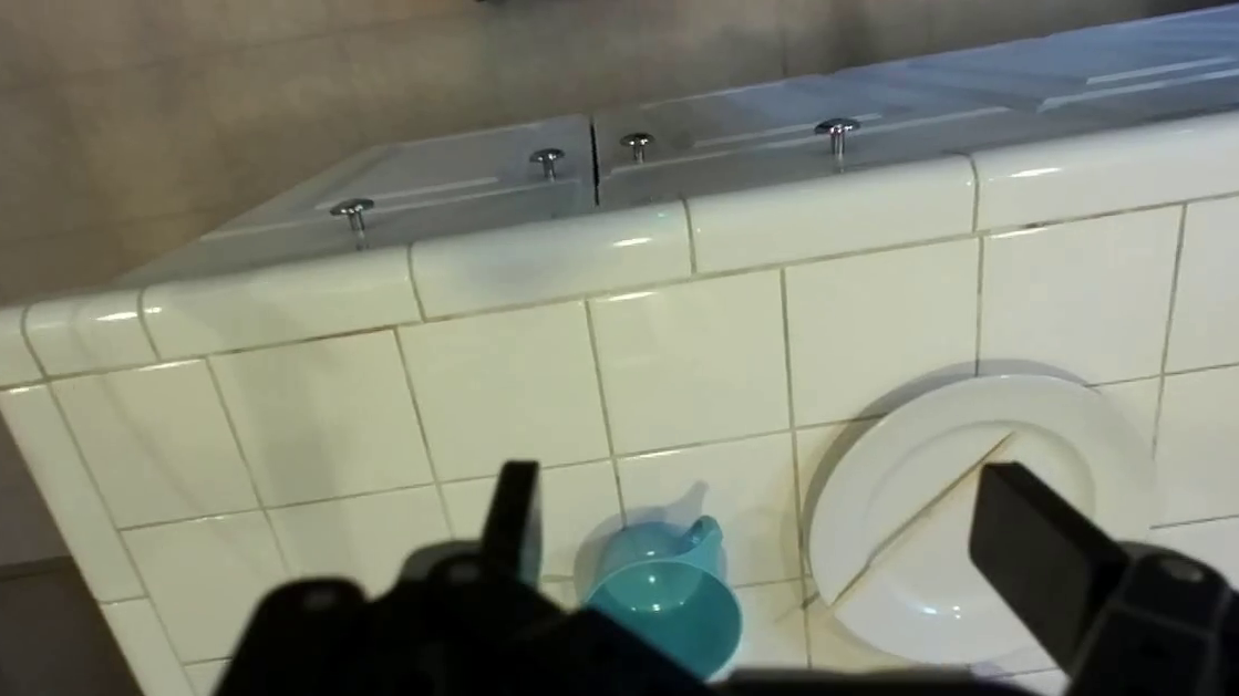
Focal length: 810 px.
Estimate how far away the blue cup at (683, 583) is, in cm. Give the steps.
Physical span ≈ 9.4 cm
Opposite edges: (610, 536), (741, 620)
Apparent span = √((741 - 610)² + (620 - 536)²) = 156 px
Distance = focal length × physical span / apparent span = 810 × 9.4 / 156 = 48.8 cm
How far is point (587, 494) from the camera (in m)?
0.514
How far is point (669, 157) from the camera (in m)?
0.643
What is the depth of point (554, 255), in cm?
45.3
